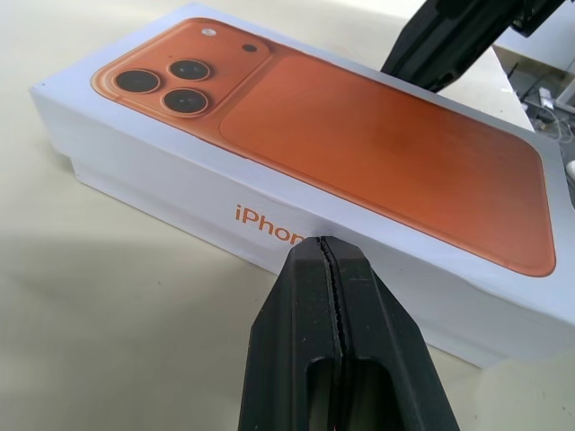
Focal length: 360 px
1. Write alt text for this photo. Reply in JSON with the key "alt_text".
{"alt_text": "Black gripper fingers on either side of a white iPhone box showing an orange phone, on a pale surface"}
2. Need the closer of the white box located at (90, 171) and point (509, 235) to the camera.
Point (509, 235)
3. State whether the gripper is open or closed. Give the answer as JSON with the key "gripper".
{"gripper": "open"}
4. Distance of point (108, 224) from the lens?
0.137 m
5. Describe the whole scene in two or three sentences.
A white iPhone box with a picture of an orange phone on its lid lies on a pale, cream-coloured surface. Two black gripper fingers reach into view, one in front of the box and one beyond its far side. Some cables and white items can be seen in the background at the right edge.
